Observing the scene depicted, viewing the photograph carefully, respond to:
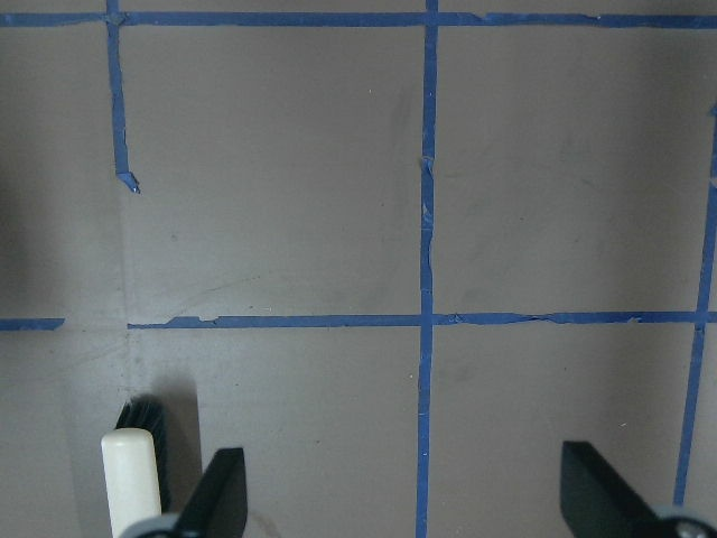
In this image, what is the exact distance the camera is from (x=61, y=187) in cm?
41.6

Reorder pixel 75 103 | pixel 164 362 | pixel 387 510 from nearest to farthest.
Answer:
pixel 75 103
pixel 164 362
pixel 387 510

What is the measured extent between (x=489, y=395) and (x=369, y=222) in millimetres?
184

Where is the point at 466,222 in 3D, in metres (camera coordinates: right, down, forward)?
(0.087, -0.038, 0.428)

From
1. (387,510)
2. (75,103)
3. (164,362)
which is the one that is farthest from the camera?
(387,510)

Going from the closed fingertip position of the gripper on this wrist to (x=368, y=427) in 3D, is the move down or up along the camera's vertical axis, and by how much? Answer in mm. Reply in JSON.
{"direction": "down", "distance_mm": 82}

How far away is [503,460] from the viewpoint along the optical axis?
467 mm

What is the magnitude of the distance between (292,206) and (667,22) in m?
0.33

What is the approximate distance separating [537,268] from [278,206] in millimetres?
221

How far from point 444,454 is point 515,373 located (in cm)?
9.6

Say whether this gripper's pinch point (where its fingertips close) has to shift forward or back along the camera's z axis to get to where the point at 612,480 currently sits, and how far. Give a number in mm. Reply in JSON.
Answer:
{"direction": "back", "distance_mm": 38}

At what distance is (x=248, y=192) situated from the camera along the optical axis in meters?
0.42

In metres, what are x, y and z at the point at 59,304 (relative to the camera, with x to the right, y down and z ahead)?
(-0.250, 0.029, 0.433)

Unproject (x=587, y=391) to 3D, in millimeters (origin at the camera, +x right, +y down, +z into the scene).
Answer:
(199, 108, 457)

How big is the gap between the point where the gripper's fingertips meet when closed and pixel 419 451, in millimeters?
323

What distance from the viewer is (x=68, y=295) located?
1.416ft

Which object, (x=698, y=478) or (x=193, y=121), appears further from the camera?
(x=698, y=478)

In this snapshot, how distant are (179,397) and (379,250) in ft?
0.70

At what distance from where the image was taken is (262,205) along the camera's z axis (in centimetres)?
42.2

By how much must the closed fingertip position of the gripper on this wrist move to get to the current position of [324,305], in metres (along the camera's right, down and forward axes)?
(-0.042, -0.027, 0.278)

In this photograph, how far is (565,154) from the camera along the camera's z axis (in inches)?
16.55

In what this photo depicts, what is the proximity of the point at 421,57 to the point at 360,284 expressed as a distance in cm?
18.6

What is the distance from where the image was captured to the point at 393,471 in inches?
18.35

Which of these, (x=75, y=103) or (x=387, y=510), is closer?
(x=75, y=103)

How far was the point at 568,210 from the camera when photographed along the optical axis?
1.406 feet

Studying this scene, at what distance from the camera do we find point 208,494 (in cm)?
12.0

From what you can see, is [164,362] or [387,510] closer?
[164,362]
